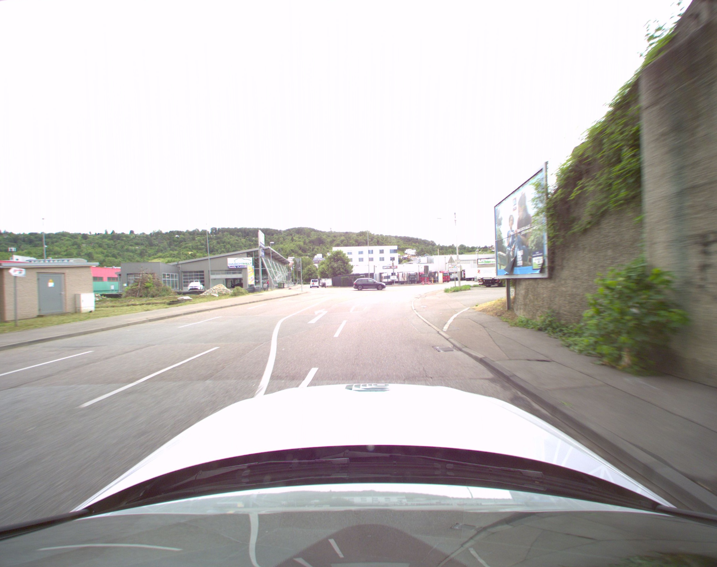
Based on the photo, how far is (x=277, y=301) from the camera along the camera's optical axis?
20.7 meters

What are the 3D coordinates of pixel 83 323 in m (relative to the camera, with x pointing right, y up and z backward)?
(-10.99, -1.62, -10.52)

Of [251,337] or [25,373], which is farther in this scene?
[251,337]

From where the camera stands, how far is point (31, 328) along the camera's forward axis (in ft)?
31.3

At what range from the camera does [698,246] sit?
317 centimetres

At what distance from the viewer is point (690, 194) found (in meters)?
3.23

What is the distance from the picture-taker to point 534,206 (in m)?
7.13

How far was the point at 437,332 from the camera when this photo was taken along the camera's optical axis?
793 cm

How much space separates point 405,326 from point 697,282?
6.46m

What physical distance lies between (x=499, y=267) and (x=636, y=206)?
624cm

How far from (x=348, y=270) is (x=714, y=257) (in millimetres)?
60250

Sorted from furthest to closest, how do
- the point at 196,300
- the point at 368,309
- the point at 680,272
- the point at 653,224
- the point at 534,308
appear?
the point at 196,300 → the point at 368,309 → the point at 534,308 → the point at 653,224 → the point at 680,272

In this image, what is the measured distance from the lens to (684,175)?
3.28 meters

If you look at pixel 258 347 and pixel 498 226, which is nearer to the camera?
pixel 258 347

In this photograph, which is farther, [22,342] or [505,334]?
[22,342]

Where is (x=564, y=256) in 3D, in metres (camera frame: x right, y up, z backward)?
(4.64, 0.58, -6.19)

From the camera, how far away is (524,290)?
802cm

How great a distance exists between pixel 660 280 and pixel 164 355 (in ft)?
28.3

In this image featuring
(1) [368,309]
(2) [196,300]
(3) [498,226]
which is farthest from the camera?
(2) [196,300]

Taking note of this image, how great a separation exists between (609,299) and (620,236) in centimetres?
154

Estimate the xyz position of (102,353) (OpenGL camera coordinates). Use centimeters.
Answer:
(-606, -164, -624)

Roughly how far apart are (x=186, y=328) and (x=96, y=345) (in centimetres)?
229

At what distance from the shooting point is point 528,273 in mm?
7640
